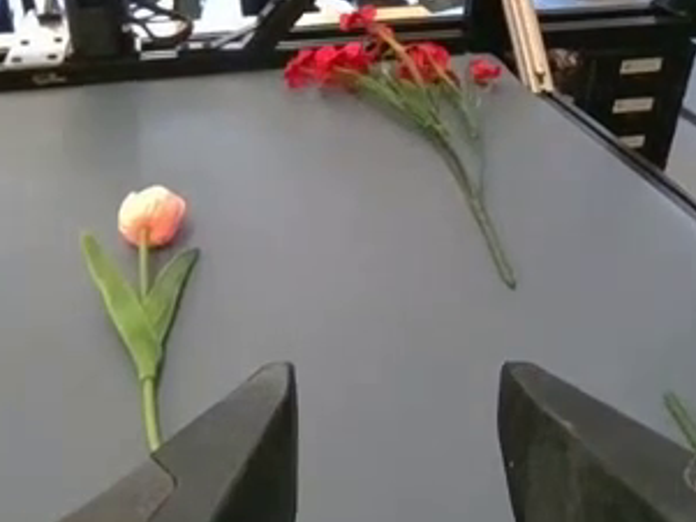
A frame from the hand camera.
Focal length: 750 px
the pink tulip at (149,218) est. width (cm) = 3.6
